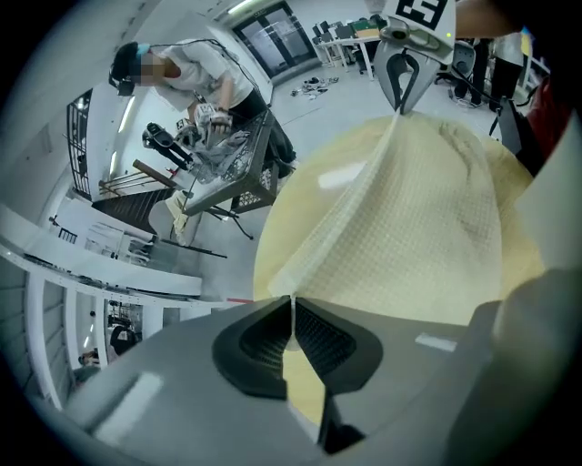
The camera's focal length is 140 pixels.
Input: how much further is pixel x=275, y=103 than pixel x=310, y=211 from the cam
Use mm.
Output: 2255
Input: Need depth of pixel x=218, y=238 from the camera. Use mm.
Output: 1581
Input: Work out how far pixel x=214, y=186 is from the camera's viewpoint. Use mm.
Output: 621
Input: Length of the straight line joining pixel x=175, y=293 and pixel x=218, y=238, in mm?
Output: 816
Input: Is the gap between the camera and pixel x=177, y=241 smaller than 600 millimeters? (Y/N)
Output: N
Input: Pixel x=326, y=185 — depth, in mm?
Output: 237
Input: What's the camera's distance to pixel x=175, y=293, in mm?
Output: 1139
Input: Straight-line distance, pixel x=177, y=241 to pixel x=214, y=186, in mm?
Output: 908
